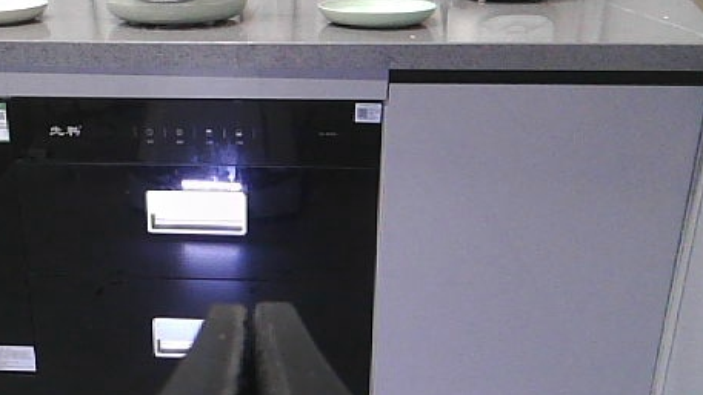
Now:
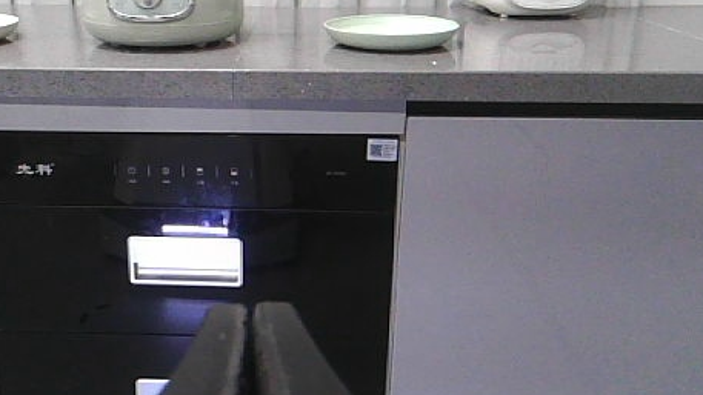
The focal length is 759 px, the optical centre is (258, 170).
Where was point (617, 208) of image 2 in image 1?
[572, 163]
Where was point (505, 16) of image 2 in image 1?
[483, 0]
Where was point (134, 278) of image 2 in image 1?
[151, 228]
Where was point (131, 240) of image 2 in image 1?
[149, 194]
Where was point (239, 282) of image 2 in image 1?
[243, 230]
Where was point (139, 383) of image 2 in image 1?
[155, 322]
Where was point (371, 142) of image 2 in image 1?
[358, 106]
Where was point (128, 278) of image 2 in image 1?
[146, 228]
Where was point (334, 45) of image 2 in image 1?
[328, 23]
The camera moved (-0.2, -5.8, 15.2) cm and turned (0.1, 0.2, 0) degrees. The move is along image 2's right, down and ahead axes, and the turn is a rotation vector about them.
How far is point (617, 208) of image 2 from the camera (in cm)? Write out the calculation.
Same point in image 1: (572, 163)
Lens distortion: small
With the camera's turn undone = (572, 163) rotated by (-0.1, -0.2, 0) degrees = (569, 164)
Parallax in x = 569 - 617 = -48 px
Pixels from centre = 569 - 258 = 311 px
Depth = (focal length · move right - pixels from centre · move ahead) / parallax = (759 · (-0.2) - 311 · 15.2) / (-48) = (-151.8 - 4727.2) / (-48) = -4879 / (-48) = 101.6 cm
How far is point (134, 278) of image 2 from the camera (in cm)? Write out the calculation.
Same point in image 1: (151, 228)
Lens distortion: small
With the camera's turn undone = (151, 228) rotated by (-0.1, -0.2, 0) degrees = (148, 229)
Parallax in y = 229 - 278 = -49 px
Pixels from centre = 229 - 170 = 59 px
Depth = (focal length · move down - pixels from centre · move ahead) / parallax = (759 · (-5.8) - 59 · 15.2) / (-49) = (-4402.2 - 896.8) / (-49) = -5299 / (-49) = 108.1 cm
